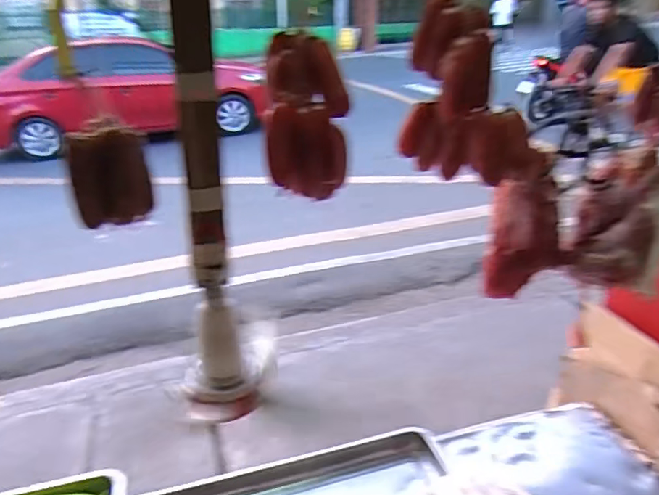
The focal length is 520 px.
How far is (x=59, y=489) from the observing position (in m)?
0.923

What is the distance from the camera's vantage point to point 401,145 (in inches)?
24.65

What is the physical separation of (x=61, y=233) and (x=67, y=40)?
32.3 centimetres

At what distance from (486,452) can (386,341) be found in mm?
1347

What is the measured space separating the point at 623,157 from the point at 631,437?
130.8 centimetres

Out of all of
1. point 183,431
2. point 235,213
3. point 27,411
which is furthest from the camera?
point 235,213

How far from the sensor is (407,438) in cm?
100.8

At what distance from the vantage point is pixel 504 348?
222.0cm

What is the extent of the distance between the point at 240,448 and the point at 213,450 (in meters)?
0.104

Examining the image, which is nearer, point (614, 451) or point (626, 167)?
point (626, 167)

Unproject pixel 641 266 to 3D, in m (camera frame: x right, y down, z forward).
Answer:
(0.358, 0.021, 0.613)

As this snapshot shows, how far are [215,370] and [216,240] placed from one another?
14.6 centimetres

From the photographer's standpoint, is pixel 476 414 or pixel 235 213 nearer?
pixel 476 414

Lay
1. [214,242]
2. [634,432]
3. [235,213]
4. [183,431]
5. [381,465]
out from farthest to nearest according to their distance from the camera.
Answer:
[235,213], [183,431], [634,432], [381,465], [214,242]

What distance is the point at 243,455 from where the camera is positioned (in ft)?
6.733

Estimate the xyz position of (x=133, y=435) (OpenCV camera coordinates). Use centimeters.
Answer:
(-73.0, 69.9, 191.8)

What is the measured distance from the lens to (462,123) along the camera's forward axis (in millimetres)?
552

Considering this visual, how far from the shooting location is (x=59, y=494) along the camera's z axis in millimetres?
903

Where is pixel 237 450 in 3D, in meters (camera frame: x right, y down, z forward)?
(-0.364, 0.798, 2.047)

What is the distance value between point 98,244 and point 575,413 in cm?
99.3

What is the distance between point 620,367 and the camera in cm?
175.0

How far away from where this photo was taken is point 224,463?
2.021m

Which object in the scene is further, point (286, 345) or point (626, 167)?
point (286, 345)
